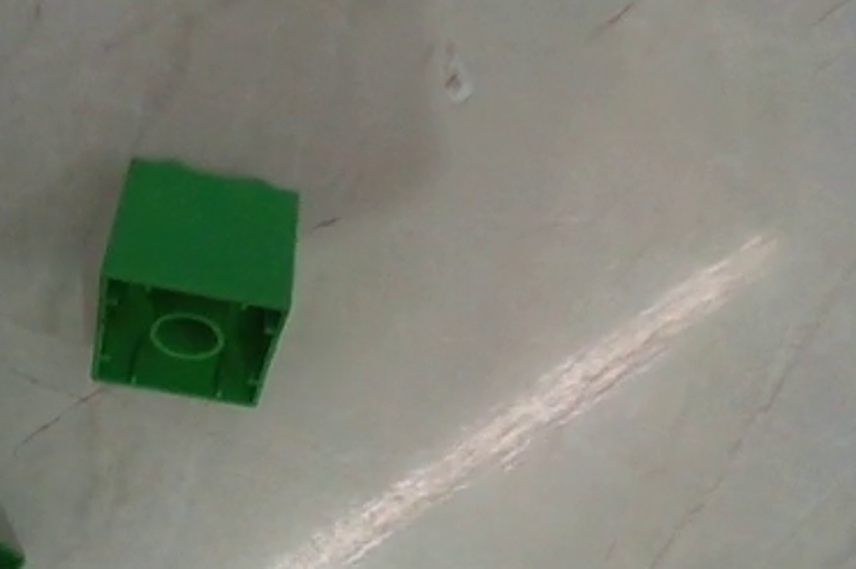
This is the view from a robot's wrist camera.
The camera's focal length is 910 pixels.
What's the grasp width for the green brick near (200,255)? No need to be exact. The green brick near (200,255): about 3 cm.
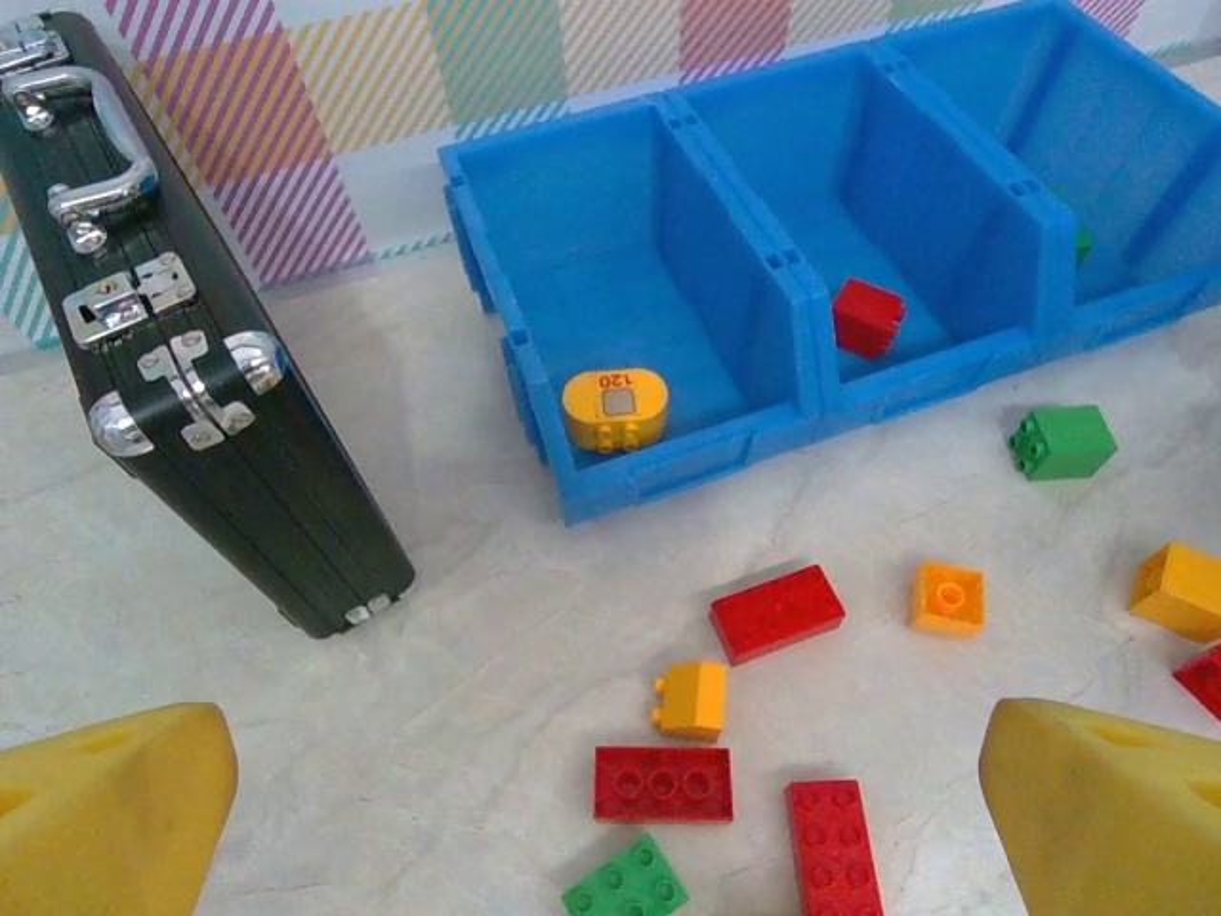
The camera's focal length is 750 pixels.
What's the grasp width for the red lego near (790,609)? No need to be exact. The red lego near (790,609): about 3 cm.
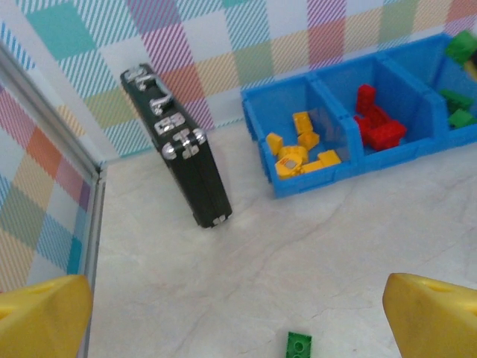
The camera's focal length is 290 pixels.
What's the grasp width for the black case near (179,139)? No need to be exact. The black case near (179,139): about 6 cm.
